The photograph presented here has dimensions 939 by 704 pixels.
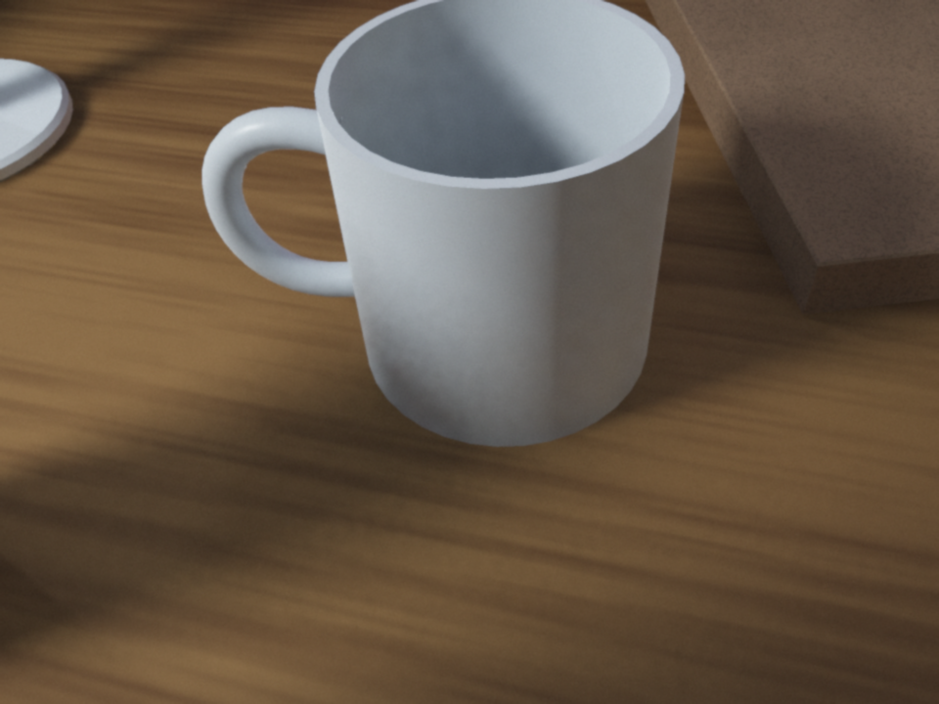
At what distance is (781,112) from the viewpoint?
11.66 inches

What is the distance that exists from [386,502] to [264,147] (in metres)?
0.09

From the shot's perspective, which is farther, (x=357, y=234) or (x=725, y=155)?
(x=725, y=155)

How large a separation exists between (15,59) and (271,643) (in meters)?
0.31

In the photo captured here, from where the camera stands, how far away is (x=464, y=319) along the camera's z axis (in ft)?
0.67

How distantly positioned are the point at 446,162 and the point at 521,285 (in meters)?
0.08

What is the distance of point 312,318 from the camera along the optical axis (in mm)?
273

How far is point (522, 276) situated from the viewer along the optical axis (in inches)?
7.54

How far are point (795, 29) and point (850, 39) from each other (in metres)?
0.02

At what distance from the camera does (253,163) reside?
0.33 meters

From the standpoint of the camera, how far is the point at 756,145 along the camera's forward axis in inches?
11.22

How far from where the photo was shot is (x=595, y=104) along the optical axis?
0.24 m

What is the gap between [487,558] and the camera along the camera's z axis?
21.5 cm

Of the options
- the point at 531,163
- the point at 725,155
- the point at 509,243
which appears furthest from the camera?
the point at 725,155

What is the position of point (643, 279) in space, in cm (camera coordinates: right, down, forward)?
(4.2, -1.7, 21.5)

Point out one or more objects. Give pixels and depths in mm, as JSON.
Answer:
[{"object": "mug", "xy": [473, 259], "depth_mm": 189}]

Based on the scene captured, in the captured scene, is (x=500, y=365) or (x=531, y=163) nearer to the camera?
(x=500, y=365)

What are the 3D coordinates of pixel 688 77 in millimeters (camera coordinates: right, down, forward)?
(84, -105, 344)
